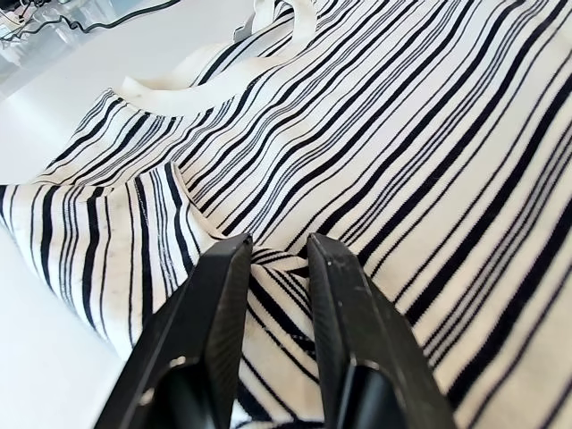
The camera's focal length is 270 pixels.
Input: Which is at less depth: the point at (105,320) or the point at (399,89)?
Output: The point at (105,320).
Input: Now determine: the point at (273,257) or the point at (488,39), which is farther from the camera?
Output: The point at (488,39).
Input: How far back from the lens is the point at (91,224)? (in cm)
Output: 12.9 cm.
